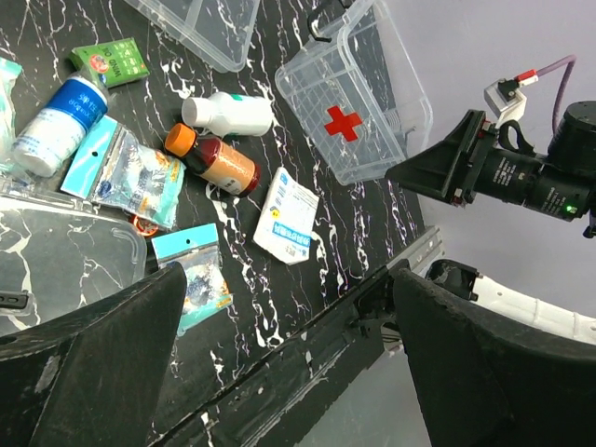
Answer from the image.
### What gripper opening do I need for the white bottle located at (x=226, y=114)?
4.2 cm

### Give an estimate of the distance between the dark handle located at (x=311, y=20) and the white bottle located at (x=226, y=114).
18.7 cm

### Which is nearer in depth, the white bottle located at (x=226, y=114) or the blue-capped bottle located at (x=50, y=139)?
The blue-capped bottle

